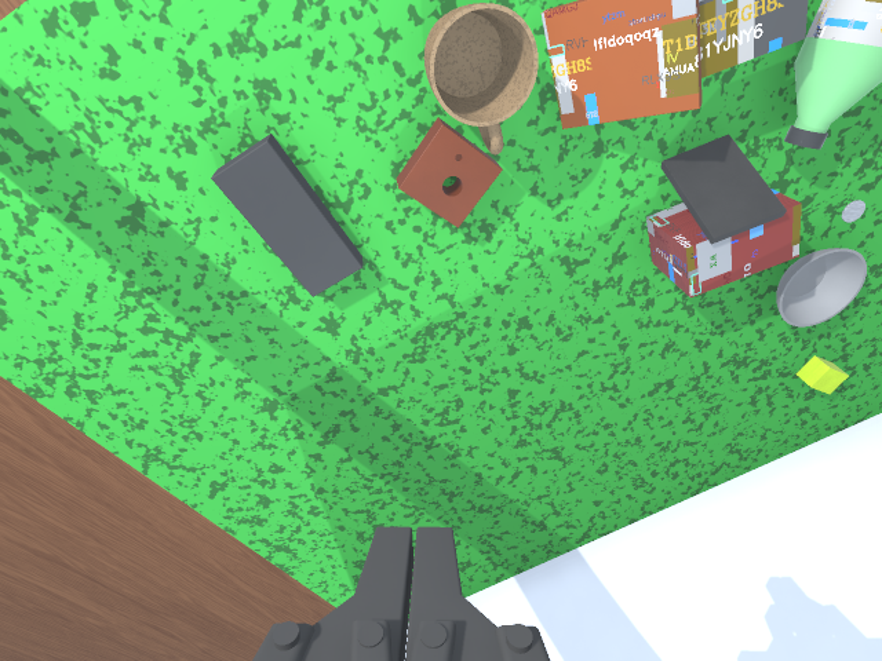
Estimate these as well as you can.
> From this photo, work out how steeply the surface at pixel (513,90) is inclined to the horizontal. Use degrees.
87
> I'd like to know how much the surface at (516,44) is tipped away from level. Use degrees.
86
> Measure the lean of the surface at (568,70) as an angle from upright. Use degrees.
51
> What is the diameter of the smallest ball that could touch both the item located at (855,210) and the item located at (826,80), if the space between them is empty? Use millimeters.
124
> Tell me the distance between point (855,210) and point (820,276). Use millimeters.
77
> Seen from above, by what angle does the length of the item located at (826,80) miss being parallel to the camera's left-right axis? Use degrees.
82
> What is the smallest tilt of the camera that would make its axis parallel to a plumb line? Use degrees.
34
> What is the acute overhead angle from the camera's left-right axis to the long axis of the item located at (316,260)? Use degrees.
61
